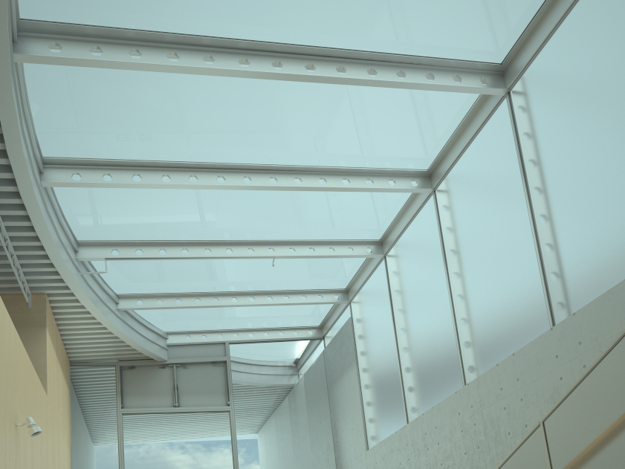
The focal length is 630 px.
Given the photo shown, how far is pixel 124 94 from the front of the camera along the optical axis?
6.55m

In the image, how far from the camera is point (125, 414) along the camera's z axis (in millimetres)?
10923

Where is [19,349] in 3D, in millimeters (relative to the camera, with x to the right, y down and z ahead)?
(-2883, 1101, 6279)

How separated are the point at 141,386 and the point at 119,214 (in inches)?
168

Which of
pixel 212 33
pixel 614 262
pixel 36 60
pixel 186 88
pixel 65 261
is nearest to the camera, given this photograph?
pixel 614 262

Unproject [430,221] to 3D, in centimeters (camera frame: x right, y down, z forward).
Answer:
(150, -15, 844)

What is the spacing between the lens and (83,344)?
10.5 meters

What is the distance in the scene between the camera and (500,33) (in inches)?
261

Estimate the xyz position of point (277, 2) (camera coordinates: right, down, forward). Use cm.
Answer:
(-27, -176, 595)

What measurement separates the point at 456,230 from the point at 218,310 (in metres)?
5.06

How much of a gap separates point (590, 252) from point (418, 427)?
3689 millimetres

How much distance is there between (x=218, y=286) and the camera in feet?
34.3

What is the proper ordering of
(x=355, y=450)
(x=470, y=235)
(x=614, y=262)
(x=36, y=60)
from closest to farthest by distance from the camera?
(x=614, y=262) → (x=36, y=60) → (x=470, y=235) → (x=355, y=450)

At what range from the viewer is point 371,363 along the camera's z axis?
1004cm

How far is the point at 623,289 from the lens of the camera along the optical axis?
194 inches

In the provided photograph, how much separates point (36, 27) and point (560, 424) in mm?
4998

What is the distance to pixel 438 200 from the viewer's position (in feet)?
27.2

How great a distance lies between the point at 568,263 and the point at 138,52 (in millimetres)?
4043

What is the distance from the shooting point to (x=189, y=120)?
6989mm

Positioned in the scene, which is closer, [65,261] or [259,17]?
[259,17]

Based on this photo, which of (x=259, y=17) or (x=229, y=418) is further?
(x=229, y=418)

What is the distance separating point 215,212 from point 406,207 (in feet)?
8.46

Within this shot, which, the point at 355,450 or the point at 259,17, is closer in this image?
the point at 259,17
